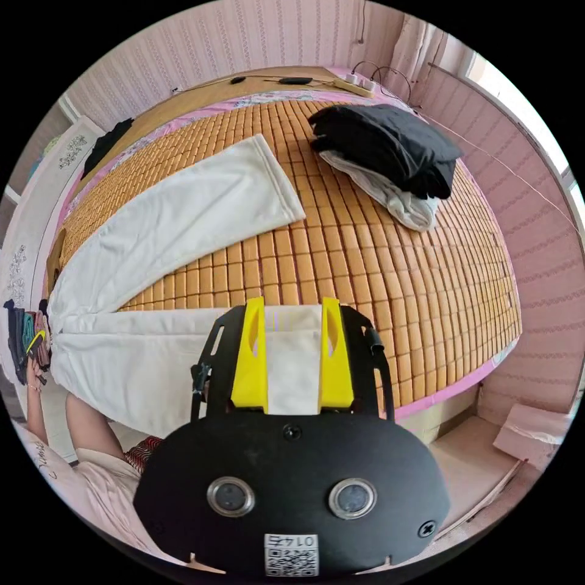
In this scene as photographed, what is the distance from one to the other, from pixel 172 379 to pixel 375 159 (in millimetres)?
501

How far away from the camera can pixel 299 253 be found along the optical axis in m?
0.26

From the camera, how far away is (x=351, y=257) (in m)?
0.25

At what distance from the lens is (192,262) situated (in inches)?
10.29

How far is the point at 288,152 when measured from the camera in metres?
0.30

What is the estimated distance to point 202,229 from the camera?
0.873 ft

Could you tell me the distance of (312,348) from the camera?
0.738 feet

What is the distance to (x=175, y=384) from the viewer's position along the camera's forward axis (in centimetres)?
21.9

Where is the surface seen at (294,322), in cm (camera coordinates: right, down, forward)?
(0.2, 3.3, 23.5)

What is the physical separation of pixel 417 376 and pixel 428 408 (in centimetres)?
8.4

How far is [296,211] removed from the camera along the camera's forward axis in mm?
267

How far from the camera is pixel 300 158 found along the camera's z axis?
0.970 feet

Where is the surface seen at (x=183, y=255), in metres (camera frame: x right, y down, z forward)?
(-0.194, -0.076, 0.261)

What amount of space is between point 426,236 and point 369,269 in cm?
15.5

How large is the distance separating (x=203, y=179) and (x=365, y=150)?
0.33m

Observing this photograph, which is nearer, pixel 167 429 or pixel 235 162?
pixel 167 429

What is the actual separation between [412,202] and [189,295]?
0.42m

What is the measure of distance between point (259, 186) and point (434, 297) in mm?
372

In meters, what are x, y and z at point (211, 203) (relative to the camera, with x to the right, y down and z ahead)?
(-0.154, -0.179, 0.274)
